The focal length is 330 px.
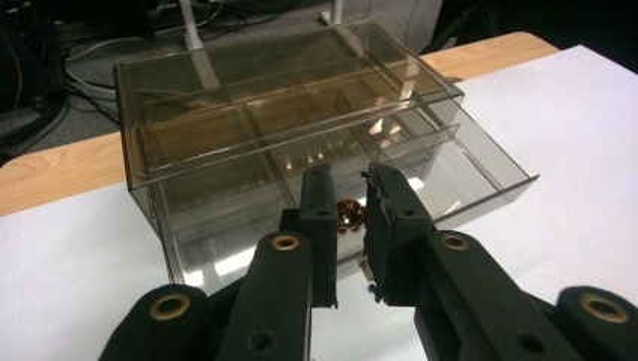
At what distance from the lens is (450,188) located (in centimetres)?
32.0

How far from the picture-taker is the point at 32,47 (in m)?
1.239

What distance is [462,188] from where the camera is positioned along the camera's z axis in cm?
32.1

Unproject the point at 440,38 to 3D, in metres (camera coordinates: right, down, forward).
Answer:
(0.483, -0.558, 1.275)

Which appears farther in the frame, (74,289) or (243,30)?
(243,30)

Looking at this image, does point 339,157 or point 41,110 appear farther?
point 41,110

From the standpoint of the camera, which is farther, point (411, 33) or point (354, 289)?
point (411, 33)

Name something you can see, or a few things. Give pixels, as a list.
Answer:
- small brass knob (349, 215)
- smoked clear plastic organiser (288, 98)

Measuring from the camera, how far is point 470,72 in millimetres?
486

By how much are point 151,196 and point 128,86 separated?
0.329ft

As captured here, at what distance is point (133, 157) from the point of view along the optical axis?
0.602 feet

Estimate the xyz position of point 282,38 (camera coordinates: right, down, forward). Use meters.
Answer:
(-0.031, -0.125, 0.286)

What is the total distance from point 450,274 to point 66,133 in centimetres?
155.8

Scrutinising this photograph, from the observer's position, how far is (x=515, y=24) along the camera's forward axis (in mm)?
1048

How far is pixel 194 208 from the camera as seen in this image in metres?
0.194

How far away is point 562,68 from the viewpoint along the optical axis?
1.553 ft

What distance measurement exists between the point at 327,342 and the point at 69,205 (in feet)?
0.816

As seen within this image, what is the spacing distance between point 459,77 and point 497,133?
0.129 m
